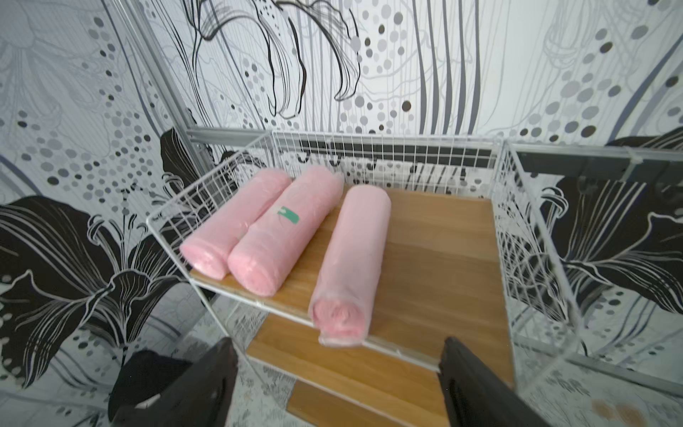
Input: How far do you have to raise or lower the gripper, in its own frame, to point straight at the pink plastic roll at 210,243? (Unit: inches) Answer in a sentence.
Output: It's 1.2 inches down in the gripper's frame.
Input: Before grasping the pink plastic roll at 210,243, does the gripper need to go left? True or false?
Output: true
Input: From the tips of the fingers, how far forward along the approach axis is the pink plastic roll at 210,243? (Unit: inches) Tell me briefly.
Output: Close to 4.7 inches.
